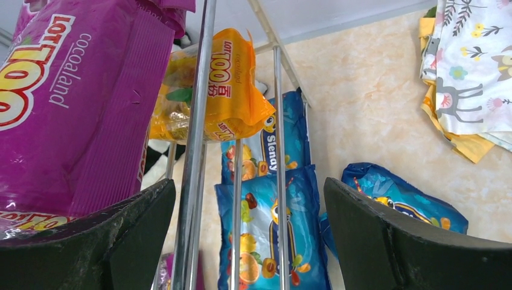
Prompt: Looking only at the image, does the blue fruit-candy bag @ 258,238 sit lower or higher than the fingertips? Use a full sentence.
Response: The blue fruit-candy bag @ 258,238 is lower in the image.

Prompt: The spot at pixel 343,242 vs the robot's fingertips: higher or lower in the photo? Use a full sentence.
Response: In the photo, the spot at pixel 343,242 appears lower than the robot's fingertips.

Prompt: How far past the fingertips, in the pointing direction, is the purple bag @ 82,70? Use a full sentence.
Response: The forward distance from the fingertips along the approach axis to the purple bag @ 82,70 is 2.7 centimetres.

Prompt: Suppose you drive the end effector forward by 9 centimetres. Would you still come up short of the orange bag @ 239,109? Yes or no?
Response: Yes.

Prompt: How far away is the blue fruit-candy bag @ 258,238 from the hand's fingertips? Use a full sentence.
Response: The blue fruit-candy bag @ 258,238 lies roughly 29.1 centimetres from the fingertips.

